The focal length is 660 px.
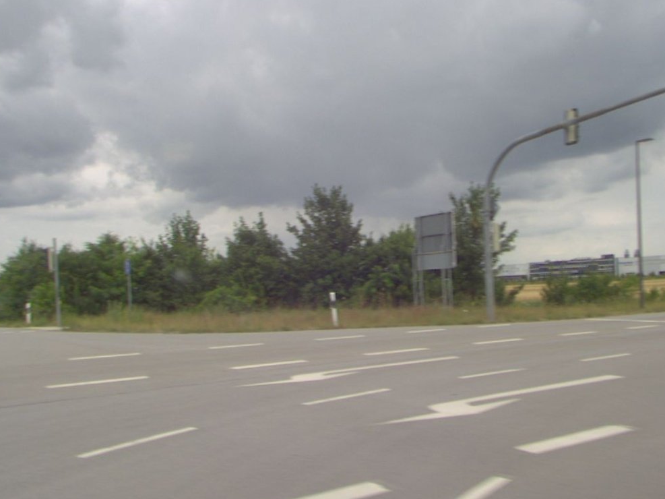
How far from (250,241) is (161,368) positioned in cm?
2447

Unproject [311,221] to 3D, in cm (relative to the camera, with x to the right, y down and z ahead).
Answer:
(-114, -147, 3609)

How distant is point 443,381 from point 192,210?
28174 millimetres

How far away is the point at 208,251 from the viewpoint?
35132mm

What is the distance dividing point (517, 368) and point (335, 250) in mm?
23776

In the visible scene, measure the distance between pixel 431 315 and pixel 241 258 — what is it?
52.1 feet

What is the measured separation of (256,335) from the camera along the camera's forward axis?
60.2ft

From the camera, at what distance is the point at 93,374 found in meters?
10.7

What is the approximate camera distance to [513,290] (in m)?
32.6

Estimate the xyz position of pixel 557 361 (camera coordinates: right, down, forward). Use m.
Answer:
(3.86, 1.85, 11.24)

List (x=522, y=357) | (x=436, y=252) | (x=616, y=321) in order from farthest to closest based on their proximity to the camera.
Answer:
(x=436, y=252), (x=616, y=321), (x=522, y=357)

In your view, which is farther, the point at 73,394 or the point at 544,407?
the point at 73,394

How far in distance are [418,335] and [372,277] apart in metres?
14.9

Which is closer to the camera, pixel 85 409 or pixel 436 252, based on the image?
pixel 85 409

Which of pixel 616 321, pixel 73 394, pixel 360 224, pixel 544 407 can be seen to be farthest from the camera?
pixel 360 224

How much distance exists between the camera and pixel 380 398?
801cm

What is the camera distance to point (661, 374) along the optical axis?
31.7ft

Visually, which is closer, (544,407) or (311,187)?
(544,407)

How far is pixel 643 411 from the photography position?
696 centimetres

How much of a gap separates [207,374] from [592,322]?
14.9m

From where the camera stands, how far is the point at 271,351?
13.9 m

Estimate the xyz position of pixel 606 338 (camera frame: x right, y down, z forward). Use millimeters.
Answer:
(6450, 2017, 15479)

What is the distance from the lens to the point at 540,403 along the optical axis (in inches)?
297
